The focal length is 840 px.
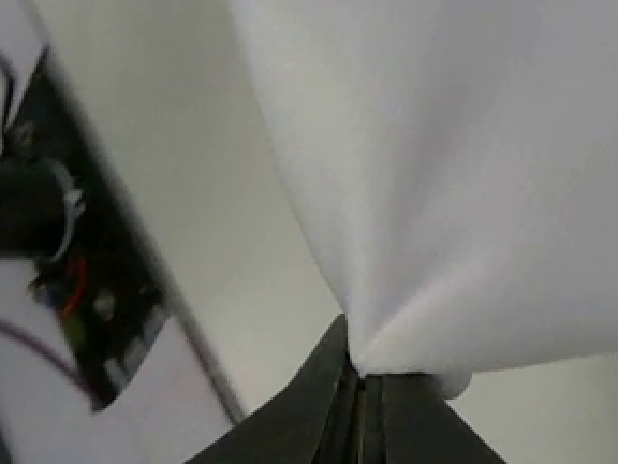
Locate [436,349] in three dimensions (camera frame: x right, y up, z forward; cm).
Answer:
(2.0, -1.8, 13.0)

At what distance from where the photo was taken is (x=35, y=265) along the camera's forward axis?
0.618m

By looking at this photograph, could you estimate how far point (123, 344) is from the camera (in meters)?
0.524

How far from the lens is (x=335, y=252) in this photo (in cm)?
14.1

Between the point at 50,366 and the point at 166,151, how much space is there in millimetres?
202

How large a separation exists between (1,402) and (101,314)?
0.621 ft

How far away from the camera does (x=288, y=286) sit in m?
0.419

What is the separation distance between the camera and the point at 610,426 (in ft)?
0.954

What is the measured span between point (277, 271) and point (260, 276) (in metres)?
0.014

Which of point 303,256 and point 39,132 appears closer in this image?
point 303,256

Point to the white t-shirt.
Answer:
[580,35]

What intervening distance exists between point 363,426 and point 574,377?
0.742 ft

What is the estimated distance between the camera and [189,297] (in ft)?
1.576

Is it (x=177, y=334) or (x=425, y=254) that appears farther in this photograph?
(x=177, y=334)

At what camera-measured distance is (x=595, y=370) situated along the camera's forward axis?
0.295m

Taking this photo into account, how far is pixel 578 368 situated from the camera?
0.985 feet

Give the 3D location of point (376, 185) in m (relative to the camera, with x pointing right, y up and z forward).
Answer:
(0.012, 0.008, 0.149)

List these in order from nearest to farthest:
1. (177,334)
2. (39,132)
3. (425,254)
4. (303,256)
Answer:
(425,254) < (303,256) < (177,334) < (39,132)
